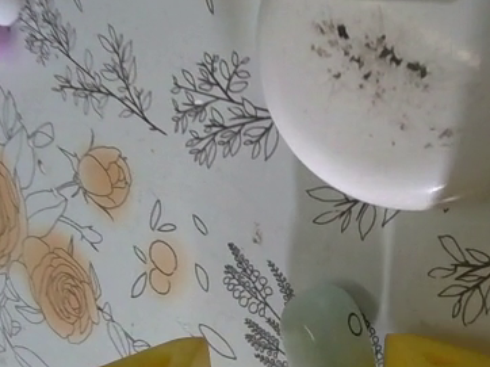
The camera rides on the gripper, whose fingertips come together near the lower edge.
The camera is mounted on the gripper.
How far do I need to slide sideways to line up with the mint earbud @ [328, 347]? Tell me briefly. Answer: 5mm right or so.
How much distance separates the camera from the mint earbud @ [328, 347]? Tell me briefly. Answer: About 93mm from the camera.
